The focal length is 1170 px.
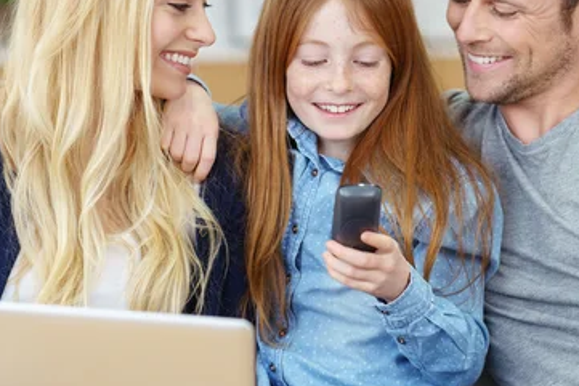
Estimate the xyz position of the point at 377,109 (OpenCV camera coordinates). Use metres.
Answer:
(0.14, -0.13, 1.82)

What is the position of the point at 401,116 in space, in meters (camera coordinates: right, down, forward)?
(0.18, -0.12, 1.84)

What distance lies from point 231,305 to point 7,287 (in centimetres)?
34

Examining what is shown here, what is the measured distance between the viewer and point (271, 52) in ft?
6.00

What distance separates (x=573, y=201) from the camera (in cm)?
182

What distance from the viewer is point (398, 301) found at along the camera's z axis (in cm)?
161

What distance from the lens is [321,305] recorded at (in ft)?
5.92

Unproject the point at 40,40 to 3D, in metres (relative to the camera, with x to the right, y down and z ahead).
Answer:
(-0.36, -0.22, 1.67)

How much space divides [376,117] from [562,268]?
369mm

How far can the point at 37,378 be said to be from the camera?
3.88 ft

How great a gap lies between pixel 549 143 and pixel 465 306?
0.98 ft

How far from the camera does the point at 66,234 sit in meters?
1.65

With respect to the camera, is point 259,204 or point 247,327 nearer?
point 247,327

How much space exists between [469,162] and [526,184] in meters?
0.10

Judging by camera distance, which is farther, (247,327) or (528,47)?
(528,47)

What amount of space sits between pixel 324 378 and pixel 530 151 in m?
0.49

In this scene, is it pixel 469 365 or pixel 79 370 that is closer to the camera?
pixel 79 370

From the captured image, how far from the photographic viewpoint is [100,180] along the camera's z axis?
1.69 metres

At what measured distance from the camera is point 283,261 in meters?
1.82

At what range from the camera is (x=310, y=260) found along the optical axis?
6.01 ft

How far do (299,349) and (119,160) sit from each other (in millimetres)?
399
